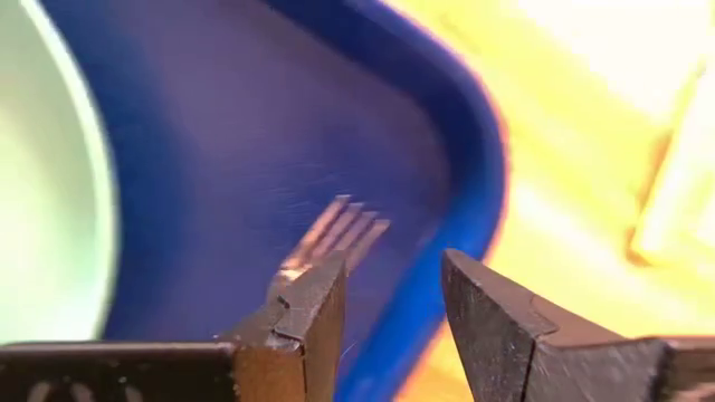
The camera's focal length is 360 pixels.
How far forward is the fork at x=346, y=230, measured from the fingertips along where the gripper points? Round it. I'd say 6cm.
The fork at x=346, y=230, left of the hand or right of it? Left for the fork at x=346, y=230.
